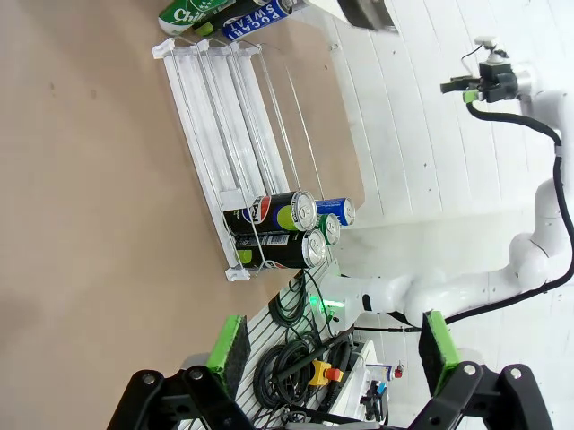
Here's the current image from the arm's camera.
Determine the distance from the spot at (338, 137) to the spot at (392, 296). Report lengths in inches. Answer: About 19.5 in apart.
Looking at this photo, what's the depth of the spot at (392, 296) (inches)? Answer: 35.9 in, roughly.
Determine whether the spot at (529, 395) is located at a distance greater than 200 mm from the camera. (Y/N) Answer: N
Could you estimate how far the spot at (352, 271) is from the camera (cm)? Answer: The spot at (352, 271) sits about 229.0 cm away.
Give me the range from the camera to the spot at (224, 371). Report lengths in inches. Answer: Estimated at 4.0 in.
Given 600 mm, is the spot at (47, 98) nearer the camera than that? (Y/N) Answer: Y
